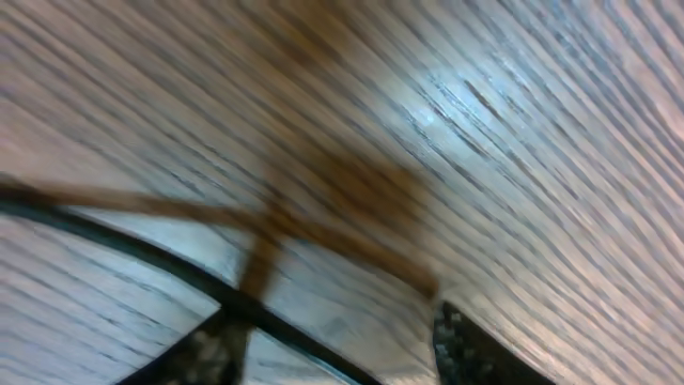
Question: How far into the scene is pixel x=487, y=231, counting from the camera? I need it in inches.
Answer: 3.5 inches

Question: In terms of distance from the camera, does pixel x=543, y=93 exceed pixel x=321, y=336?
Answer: no

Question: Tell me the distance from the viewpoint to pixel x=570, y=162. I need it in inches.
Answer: 3.2 inches

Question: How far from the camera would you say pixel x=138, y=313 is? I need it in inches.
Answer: 3.8 inches

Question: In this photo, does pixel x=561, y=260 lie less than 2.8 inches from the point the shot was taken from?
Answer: no

